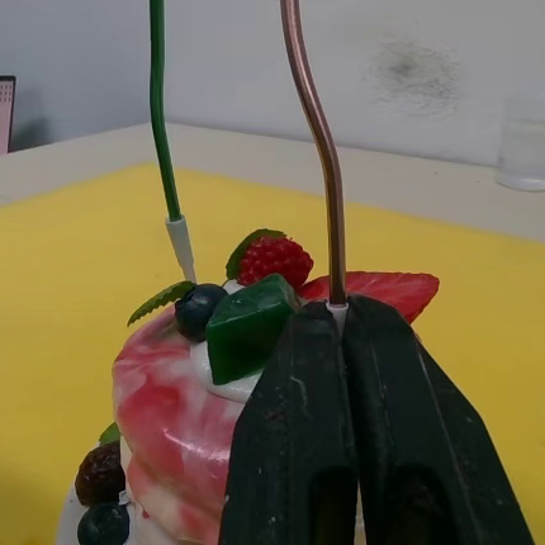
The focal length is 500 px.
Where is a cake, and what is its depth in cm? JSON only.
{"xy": [188, 368], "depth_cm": 12.1}
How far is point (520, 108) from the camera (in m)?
0.590
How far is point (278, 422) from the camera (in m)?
0.064
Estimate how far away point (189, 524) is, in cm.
10.8
